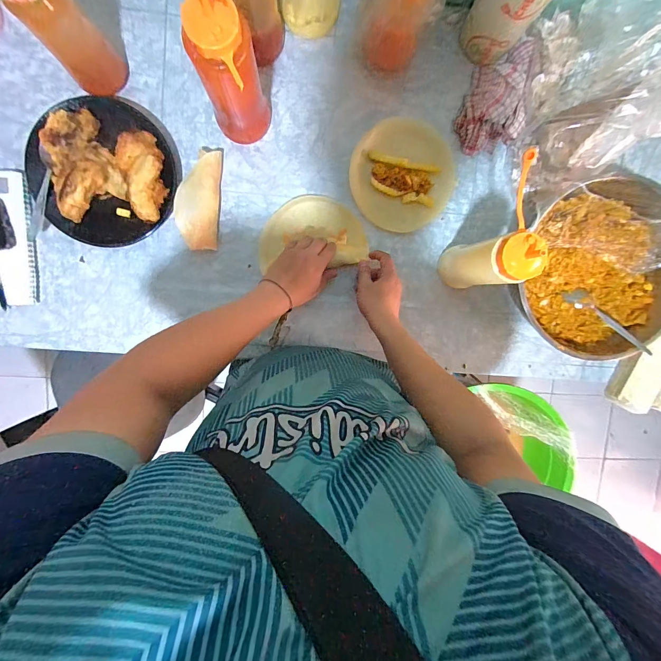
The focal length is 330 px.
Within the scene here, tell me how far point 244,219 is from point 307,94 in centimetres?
23.4

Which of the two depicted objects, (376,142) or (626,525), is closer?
(376,142)

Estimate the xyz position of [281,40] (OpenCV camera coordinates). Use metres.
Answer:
(-0.079, -0.469, 0.530)

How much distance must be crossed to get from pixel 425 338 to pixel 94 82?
26.30 inches

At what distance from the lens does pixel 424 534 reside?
18.8 centimetres

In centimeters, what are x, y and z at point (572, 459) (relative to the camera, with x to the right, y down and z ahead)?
(57.3, 30.5, 77.5)

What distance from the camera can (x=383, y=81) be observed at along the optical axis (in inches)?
22.02

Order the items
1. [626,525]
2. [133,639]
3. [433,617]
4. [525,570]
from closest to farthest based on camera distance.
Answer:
1. [133,639]
2. [433,617]
3. [525,570]
4. [626,525]

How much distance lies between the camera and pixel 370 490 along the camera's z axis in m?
0.22

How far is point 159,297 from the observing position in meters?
0.57

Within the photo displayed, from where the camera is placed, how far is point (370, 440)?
27.3 cm

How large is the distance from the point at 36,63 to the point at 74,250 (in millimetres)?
282

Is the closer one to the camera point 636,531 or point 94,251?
point 94,251

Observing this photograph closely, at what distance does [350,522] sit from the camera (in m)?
0.20

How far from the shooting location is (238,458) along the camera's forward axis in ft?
0.86

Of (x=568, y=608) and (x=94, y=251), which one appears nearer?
(x=568, y=608)

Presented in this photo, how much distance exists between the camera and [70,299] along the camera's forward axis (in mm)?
554

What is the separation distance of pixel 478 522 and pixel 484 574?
0.03 metres

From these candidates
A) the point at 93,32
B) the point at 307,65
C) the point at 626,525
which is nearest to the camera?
the point at 93,32

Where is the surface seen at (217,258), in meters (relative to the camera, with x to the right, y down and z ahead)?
(-0.196, -0.125, 0.570)

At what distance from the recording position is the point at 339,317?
59.3cm

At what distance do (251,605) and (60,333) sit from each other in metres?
0.61

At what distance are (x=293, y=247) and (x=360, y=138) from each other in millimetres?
233
